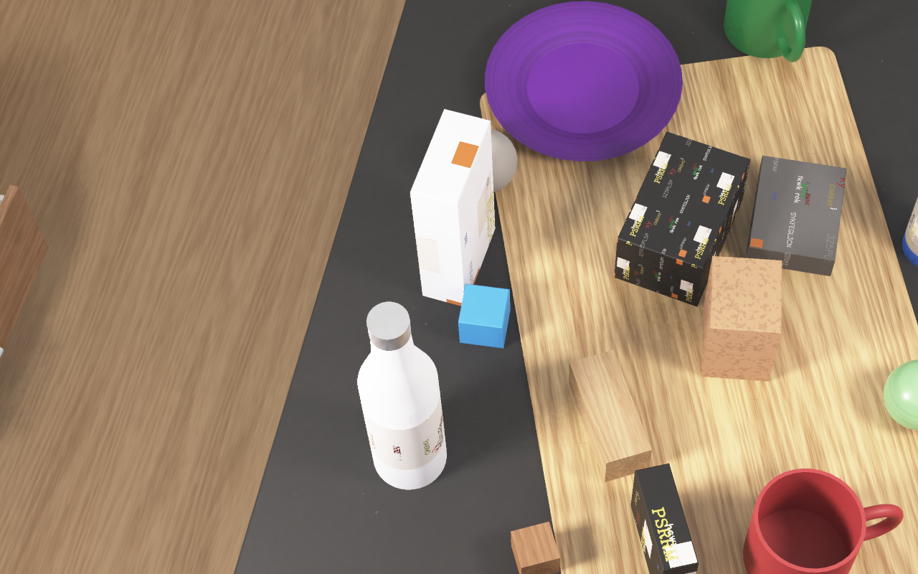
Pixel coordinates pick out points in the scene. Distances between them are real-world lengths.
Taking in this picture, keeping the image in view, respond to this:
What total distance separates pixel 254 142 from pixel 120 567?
695 mm

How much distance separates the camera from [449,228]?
4.390 feet

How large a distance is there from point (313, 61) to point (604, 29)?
3.815ft

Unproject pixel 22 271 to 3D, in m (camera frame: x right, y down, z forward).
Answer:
(-0.578, -0.020, 2.246)

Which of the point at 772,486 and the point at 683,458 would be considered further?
the point at 683,458

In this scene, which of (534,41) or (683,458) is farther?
(534,41)

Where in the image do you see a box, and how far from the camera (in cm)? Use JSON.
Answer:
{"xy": [680, 218], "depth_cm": 140.2}

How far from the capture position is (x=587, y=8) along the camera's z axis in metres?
1.577

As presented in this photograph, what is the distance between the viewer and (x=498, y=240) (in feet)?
4.847

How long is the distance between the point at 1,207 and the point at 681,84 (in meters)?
1.013

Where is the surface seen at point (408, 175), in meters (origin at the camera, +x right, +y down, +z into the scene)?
(-0.045, -0.100, 1.514)

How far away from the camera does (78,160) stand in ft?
8.511

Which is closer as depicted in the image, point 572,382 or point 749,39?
point 572,382

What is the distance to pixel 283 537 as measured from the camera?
1349 millimetres

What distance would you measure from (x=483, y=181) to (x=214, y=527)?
1058 millimetres

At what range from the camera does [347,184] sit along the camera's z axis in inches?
100.48

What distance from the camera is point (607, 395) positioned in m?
1.355

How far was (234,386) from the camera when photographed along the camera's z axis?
2.393 metres
